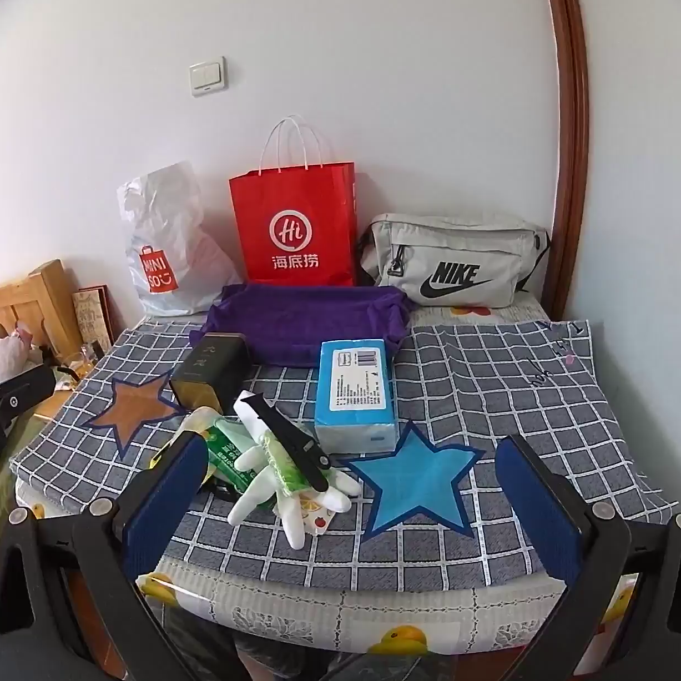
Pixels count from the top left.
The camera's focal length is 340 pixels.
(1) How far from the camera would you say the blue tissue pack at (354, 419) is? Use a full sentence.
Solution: Measured from the camera, the blue tissue pack at (354, 419) is 37.0 cm away.
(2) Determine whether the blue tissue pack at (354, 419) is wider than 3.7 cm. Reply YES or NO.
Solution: YES
